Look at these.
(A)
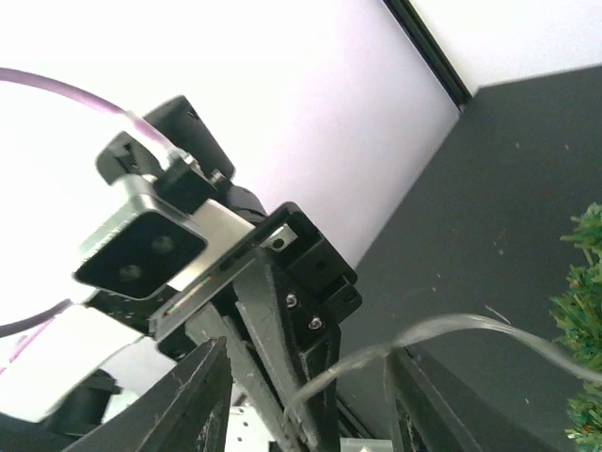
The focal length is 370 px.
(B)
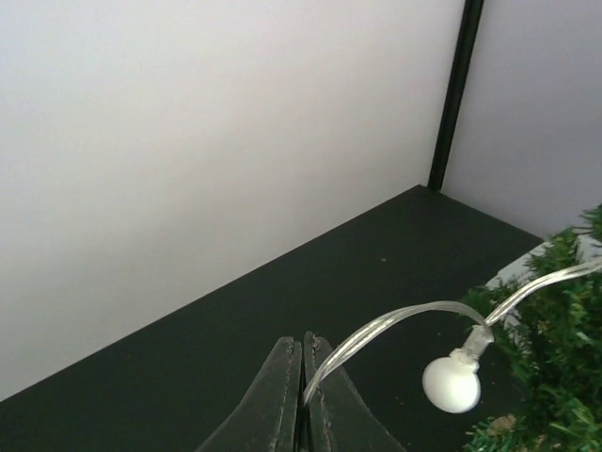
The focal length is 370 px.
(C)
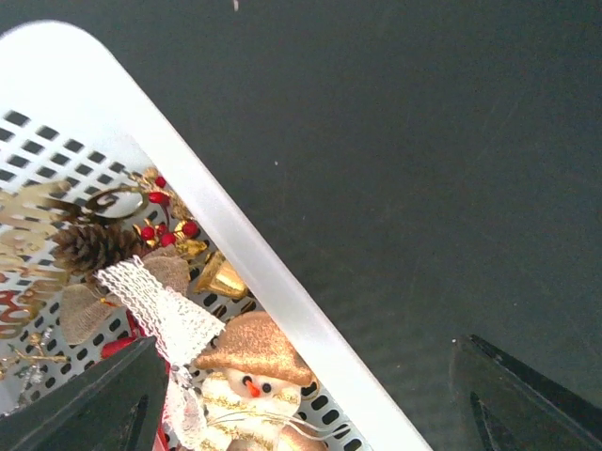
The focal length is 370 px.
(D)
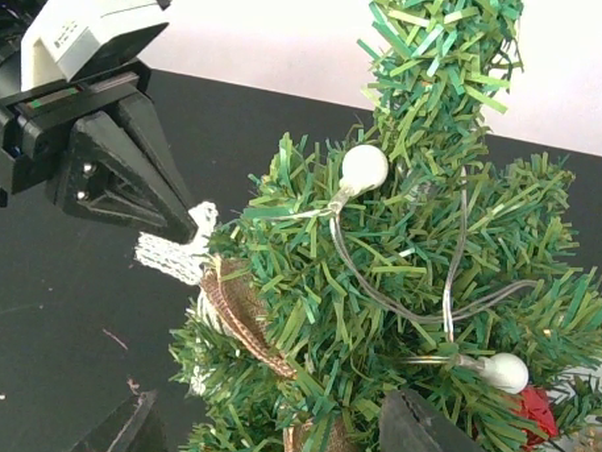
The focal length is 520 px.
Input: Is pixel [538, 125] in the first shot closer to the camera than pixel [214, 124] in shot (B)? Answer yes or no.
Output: No
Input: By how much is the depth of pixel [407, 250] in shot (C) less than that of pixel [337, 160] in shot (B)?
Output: 52 cm
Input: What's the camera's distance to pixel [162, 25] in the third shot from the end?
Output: ~42 cm
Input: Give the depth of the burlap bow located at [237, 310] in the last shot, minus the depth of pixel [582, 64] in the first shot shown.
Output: -44 cm
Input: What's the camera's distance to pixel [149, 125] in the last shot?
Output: ~27 cm
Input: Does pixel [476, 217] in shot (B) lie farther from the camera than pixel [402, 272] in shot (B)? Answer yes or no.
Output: Yes
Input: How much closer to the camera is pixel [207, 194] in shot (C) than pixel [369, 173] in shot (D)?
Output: 5 cm
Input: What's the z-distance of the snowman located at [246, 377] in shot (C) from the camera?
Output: ~20 cm
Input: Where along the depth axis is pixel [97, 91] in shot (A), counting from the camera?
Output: ~58 cm
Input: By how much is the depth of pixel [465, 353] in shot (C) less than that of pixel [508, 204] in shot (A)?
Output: 50 cm
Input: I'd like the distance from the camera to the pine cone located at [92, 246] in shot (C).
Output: ~20 cm
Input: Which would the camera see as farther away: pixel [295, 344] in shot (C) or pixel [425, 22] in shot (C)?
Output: Pixel [425, 22] in shot (C)
